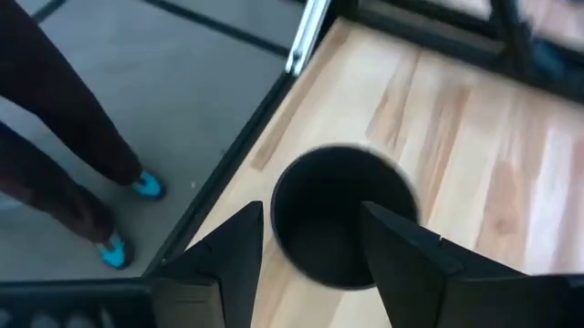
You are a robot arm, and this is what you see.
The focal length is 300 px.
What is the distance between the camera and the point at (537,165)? about 30.8 centimetres
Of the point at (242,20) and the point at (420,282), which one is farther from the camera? the point at (242,20)
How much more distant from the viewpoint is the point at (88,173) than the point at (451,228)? about 90.8 centimetres
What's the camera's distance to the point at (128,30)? about 154.9 centimetres
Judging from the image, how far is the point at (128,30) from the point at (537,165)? about 180.6 centimetres
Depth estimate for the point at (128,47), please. about 149.9 centimetres
